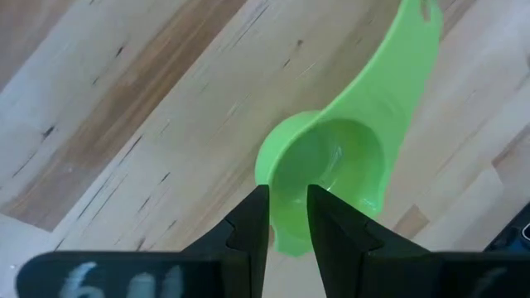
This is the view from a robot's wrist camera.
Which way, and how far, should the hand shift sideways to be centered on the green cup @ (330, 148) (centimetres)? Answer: My estimate is 2.4 centimetres right.
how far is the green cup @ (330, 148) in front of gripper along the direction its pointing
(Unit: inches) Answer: Approximately 1.6 inches.
